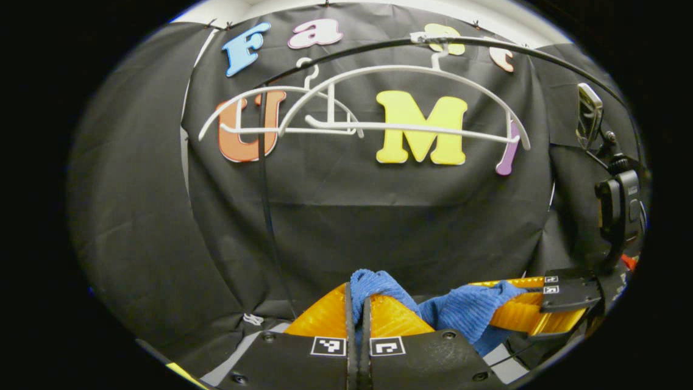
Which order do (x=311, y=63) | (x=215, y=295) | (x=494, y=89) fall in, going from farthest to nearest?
(x=215, y=295) → (x=494, y=89) → (x=311, y=63)

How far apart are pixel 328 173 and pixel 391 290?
1.823 feet

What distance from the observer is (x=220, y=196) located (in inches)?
26.34

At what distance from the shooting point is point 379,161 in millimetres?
631

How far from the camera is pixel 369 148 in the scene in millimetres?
620

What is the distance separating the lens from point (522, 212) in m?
0.587

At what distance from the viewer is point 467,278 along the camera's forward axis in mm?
766

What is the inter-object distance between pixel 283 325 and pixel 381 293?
104.0 centimetres

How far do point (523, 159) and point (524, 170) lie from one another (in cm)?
5.2

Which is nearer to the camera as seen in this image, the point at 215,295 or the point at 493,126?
the point at 493,126

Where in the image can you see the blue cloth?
(458, 309)

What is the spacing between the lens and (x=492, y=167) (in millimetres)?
590

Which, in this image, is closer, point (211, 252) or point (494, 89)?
point (494, 89)

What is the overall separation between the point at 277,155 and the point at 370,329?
647 millimetres

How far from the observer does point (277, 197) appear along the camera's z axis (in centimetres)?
66.6

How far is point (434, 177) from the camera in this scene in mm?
645

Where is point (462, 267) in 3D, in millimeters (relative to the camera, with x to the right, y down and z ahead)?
(551, 394, 749)

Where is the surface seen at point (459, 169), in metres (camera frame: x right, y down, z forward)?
(0.417, -0.113, 0.629)
